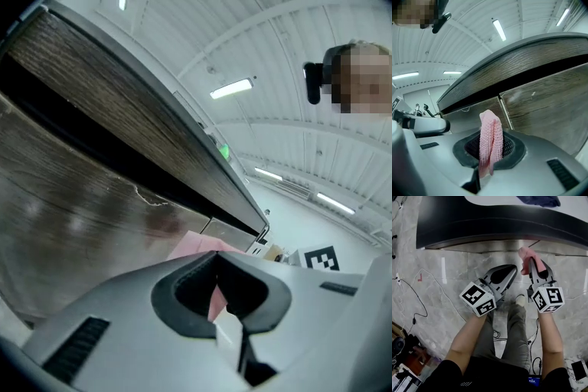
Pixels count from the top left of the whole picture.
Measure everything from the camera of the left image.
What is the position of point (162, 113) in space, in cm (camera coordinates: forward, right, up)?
(9.9, -3.5, 8.1)

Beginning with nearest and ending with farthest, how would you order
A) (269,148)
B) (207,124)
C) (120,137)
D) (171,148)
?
(120,137), (171,148), (269,148), (207,124)

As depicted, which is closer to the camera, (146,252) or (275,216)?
(146,252)

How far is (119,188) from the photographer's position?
0.11 metres

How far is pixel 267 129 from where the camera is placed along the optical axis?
2.38 meters

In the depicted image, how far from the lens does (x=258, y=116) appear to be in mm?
2236

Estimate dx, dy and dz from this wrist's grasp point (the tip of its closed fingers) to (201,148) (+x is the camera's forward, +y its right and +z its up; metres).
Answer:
(0.031, -0.017, 0.112)

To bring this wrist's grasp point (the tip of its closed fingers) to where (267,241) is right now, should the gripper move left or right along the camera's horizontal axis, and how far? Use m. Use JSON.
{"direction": "right", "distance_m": 1.017}

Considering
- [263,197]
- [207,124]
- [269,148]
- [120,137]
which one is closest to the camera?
[120,137]

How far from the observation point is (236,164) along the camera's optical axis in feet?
16.17

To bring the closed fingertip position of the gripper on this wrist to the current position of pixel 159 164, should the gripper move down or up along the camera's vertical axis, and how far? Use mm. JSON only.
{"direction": "up", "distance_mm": 86}

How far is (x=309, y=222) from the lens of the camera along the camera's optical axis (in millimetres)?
2809

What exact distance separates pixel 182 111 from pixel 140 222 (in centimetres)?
14.1

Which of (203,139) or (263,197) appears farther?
(263,197)

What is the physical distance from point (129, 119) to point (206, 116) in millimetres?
4353

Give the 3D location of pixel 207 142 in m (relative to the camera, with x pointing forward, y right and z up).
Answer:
(0.139, 0.014, 0.068)

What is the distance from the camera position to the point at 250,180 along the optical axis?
5109 millimetres

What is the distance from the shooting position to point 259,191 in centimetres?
464.9

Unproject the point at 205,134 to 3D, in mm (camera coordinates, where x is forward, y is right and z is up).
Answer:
(133, 10, 76)

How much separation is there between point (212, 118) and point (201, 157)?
4.19 meters

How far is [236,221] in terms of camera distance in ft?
0.96

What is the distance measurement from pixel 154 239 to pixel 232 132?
4287 mm

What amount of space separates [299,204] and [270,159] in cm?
204.7

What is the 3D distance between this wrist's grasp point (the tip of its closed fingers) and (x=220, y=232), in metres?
0.17

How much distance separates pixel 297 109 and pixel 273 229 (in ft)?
12.77

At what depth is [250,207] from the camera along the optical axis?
0.28m

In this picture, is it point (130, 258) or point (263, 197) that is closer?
point (130, 258)
